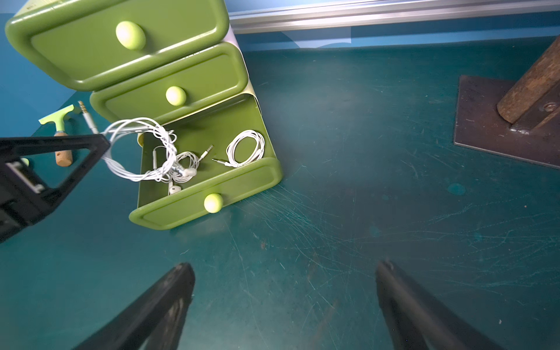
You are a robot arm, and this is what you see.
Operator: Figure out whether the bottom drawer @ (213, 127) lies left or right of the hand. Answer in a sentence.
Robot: To bring the tool in line with the bottom drawer @ (213, 127), nudge it left.
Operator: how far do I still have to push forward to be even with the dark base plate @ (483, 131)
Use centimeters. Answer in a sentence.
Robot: Along the tool axis, the dark base plate @ (483, 131) sits beyond the tool tip by 21.8 cm.
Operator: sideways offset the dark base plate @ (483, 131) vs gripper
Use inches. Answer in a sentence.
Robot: To line the gripper up with the dark base plate @ (483, 131), it needs to move 11.7 in right.
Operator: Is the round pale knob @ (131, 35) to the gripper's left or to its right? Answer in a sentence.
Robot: To bring the tool in line with the round pale knob @ (131, 35), nudge it left.
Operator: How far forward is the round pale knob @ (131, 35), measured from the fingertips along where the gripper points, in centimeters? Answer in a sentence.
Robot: The axial distance from the jaws to the round pale knob @ (131, 35) is 16.2 cm.
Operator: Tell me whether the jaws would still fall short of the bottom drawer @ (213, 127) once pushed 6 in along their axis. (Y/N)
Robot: Y
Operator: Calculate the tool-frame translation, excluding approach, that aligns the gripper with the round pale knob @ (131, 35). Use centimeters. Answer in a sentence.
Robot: To line the gripper up with the round pale knob @ (131, 35) in its own frame, it should move 14.8 cm left and 10.9 cm up.
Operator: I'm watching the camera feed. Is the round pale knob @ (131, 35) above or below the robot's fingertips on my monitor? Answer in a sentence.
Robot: In the photo, the round pale knob @ (131, 35) is above the robot's fingertips.
